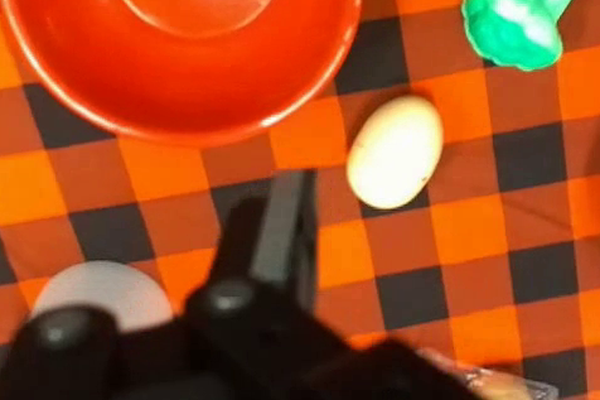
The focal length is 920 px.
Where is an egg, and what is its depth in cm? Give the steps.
Pixel: (395, 152)
Edge pixels: (363, 201), (429, 102)
Span in the image = √((429 − 363)² + (201 − 102)²) = 119 px
True span ≈ 6.3 cm
Distance from the camera = focal length × true span ÷ span in the image = 920 × 6.3 ÷ 119 = 48.7 cm
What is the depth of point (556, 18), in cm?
46.2
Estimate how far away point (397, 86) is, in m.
0.502
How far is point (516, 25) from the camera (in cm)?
43.9
